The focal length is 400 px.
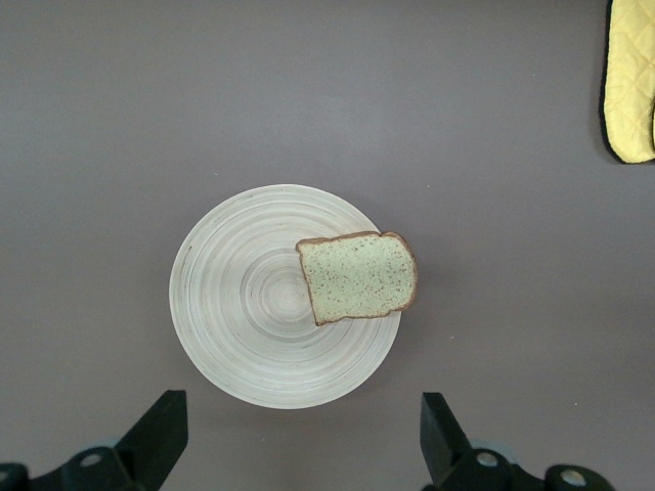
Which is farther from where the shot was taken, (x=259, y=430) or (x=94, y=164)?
(x=259, y=430)

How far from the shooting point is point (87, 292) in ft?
1.801

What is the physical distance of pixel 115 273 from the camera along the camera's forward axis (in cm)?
54.5

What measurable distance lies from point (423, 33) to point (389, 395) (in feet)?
1.605

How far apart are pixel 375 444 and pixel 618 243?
0.439 meters

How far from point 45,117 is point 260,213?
0.306 metres

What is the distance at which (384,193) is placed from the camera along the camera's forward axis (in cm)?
52.6

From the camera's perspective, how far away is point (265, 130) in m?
0.513

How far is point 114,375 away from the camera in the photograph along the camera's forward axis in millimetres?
569

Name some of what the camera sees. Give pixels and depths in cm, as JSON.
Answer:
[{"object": "plate", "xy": [285, 368], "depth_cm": 54.7}]

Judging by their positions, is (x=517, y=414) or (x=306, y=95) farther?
(x=517, y=414)

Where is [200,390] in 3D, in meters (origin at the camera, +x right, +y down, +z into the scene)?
(-0.190, 0.205, 0.576)

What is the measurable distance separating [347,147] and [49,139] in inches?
15.36

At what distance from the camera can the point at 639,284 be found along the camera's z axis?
532 mm

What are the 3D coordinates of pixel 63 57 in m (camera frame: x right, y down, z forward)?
(-0.338, -0.244, 0.498)

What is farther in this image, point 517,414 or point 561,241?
point 517,414

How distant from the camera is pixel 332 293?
510mm

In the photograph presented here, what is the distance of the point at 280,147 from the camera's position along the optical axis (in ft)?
1.698
